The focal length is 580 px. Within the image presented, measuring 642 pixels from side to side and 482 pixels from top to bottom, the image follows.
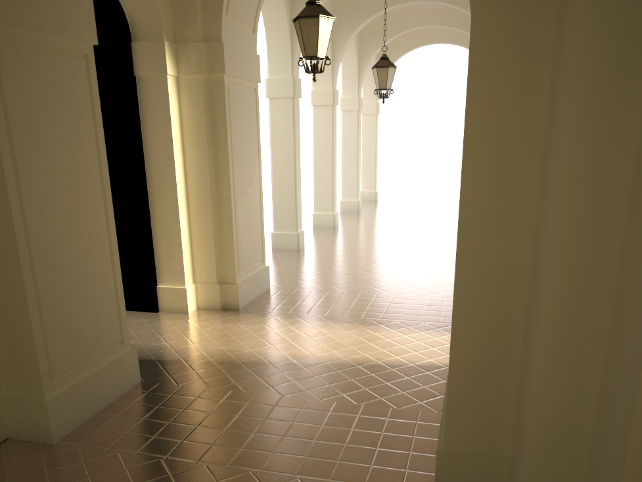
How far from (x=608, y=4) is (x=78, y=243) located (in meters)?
4.79

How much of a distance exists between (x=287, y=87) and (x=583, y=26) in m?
11.7

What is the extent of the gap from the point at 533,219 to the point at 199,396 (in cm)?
404

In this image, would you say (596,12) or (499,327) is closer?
(596,12)

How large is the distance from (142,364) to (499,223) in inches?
197

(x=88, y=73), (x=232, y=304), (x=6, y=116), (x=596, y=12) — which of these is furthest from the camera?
(x=232, y=304)

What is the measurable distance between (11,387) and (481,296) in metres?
4.30

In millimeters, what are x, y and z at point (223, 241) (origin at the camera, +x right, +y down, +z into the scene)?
(-1563, 10, 9354)

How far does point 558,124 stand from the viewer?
304cm

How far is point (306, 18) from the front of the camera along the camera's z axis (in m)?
6.71

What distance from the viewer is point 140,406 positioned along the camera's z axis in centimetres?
592

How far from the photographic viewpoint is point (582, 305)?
286 cm

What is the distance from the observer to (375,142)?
2513 cm

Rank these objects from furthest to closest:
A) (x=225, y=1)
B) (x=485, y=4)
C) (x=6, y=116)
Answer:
(x=225, y=1)
(x=6, y=116)
(x=485, y=4)

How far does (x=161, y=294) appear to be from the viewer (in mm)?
9305

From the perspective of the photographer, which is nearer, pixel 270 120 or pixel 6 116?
pixel 6 116

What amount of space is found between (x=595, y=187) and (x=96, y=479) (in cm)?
427

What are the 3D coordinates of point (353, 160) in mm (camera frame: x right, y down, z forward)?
(1170, -2859, 21624)

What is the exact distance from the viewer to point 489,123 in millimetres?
3790

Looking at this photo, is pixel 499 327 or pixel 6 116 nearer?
pixel 499 327

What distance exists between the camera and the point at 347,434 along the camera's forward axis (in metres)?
5.27

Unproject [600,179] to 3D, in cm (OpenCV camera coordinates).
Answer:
(130, -28, 276)

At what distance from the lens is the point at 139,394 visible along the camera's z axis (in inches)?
245
